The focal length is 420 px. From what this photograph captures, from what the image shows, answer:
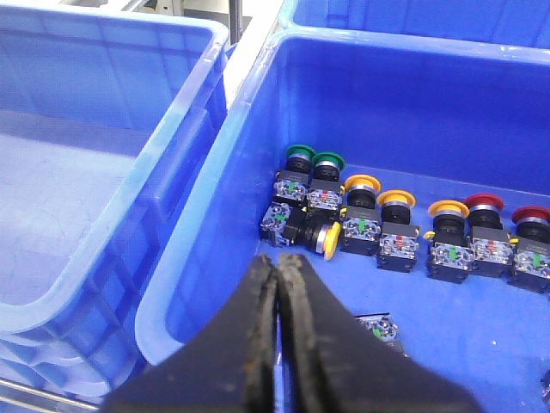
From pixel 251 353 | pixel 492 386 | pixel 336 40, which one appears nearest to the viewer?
pixel 251 353

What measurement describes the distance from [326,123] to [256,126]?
0.132 m

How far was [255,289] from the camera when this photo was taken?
9.5 cm

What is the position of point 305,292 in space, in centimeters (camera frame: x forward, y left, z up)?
(9.1, -0.6, -2.3)

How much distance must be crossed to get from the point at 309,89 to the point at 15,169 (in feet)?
1.184

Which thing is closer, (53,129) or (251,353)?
(251,353)

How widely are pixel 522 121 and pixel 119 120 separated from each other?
0.456 metres

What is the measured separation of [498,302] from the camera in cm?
39.3

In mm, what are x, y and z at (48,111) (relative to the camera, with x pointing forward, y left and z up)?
(558, 298, 99)

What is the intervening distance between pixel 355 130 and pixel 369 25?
0.316 metres

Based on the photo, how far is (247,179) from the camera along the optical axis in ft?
1.157

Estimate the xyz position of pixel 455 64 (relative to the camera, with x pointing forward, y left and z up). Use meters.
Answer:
(0.381, -0.162, 0.110)

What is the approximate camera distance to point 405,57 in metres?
0.387

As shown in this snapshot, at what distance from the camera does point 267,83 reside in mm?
371

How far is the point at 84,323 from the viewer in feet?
0.827

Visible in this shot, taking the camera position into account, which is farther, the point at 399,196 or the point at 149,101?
the point at 149,101

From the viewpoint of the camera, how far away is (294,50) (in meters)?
0.407

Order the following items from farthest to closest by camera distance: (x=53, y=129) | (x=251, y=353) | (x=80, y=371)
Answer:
1. (x=53, y=129)
2. (x=80, y=371)
3. (x=251, y=353)

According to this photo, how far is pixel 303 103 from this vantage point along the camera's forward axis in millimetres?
452

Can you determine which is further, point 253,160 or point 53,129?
point 53,129

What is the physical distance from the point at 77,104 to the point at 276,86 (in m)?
0.282

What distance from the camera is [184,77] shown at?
461 millimetres

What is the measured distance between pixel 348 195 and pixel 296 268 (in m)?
0.349
